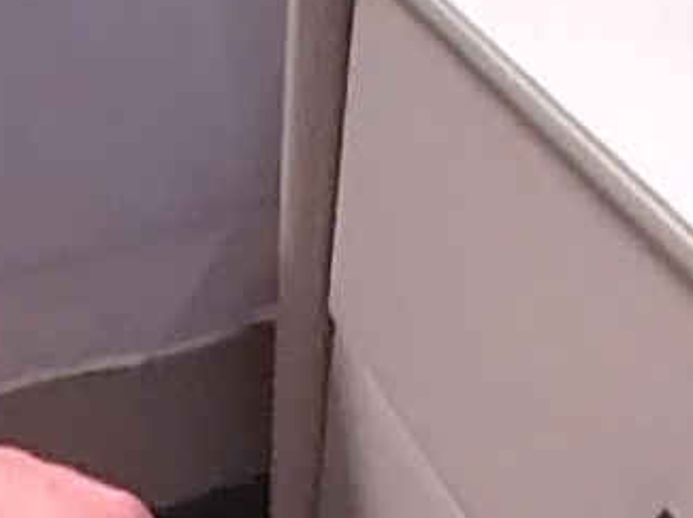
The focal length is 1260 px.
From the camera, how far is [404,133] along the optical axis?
16.24 inches

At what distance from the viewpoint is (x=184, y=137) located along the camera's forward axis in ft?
1.583

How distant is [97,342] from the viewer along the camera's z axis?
522 mm

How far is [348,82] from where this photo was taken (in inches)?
15.84

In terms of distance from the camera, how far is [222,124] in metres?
0.486

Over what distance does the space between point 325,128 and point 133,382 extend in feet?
0.570

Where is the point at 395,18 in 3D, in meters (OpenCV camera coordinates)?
(0.015, -0.074, 0.380)

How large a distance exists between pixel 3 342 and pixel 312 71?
0.194 m

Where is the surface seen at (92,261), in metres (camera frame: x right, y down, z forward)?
(-0.101, 0.001, 0.502)

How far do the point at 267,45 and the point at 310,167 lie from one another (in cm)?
6.5

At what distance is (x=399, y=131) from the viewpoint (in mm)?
412

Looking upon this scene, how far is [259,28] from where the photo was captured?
46.5 centimetres

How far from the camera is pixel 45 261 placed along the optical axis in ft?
1.639

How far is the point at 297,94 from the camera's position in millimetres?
412

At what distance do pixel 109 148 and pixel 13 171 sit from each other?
0.122 feet

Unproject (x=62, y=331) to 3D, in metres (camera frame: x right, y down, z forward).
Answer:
(-0.116, 0.029, 0.517)

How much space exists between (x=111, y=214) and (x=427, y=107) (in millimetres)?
153
